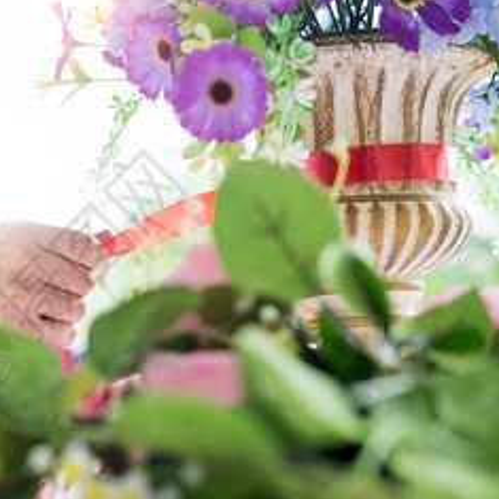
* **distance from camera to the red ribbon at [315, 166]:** 1.08 m
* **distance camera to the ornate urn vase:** 1.08 m
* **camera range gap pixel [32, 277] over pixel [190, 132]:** 0.24 m
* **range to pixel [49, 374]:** 0.68 m
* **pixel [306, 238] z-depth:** 0.68 m
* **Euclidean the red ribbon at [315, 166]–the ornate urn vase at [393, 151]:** 0.06 m
